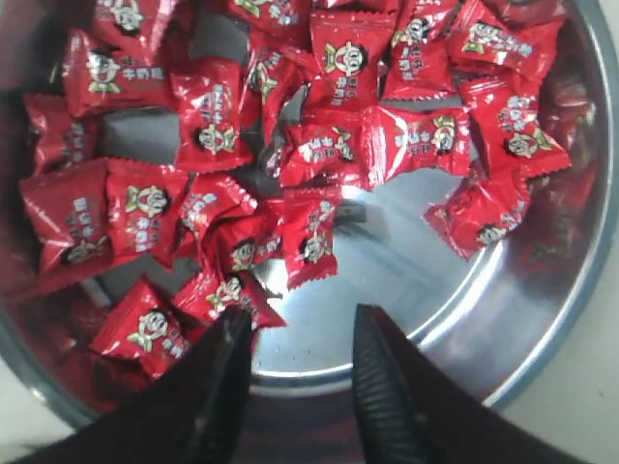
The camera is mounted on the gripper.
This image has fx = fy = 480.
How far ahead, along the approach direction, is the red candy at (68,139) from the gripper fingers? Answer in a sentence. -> Ignoring sideways offset, the red candy at (68,139) is ahead of the fingertips along the tool axis by 7 centimetres.
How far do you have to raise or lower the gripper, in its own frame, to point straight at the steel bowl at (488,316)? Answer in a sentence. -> The up/down move of the end effector in its own frame that lines it up with the steel bowl at (488,316) is 4 centimetres down.
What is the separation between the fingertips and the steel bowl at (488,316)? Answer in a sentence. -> The steel bowl is located 11 centimetres from the end effector's fingertips.
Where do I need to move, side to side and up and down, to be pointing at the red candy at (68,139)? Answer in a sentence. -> For a straight-on approach to the red candy at (68,139), shift the end effector 8 centimetres left and 4 centimetres up.
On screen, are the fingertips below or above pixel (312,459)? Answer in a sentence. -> In the picture, the fingertips are above pixel (312,459).
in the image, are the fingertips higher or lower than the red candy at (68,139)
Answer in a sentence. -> In the image, the fingertips appear lower than the red candy at (68,139).
